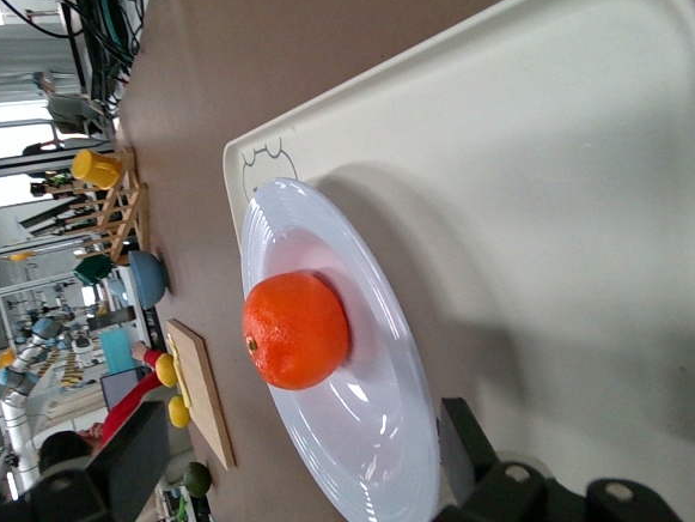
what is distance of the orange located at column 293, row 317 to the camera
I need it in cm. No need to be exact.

About 28 centimeters

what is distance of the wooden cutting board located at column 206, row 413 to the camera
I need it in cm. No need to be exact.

About 87 centimeters

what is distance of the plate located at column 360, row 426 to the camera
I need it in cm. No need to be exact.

About 32 centimeters

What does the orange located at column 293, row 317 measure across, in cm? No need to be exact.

About 7 centimeters

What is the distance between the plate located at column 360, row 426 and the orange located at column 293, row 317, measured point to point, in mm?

About 104 millimeters

